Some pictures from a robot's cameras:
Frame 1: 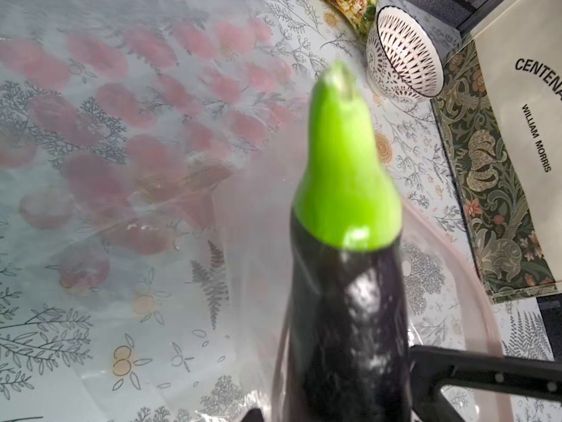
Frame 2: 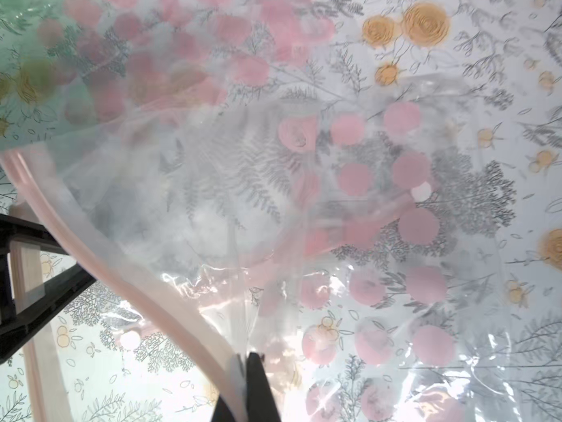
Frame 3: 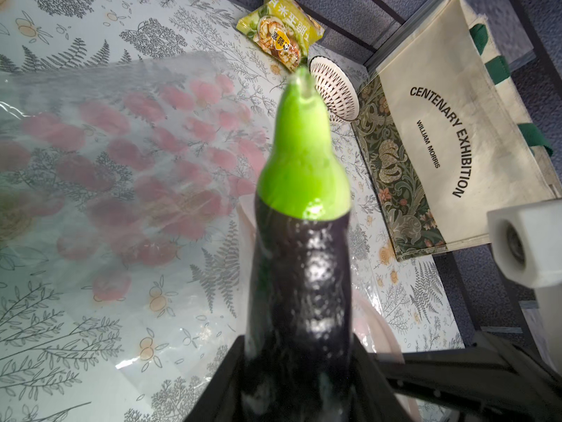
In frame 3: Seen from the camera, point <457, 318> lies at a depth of 509 mm.
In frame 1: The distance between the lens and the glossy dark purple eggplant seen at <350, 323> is 67 mm.
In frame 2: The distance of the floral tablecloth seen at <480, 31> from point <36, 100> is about 407 mm.
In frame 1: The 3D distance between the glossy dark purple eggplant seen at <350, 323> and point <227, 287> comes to 221 mm.
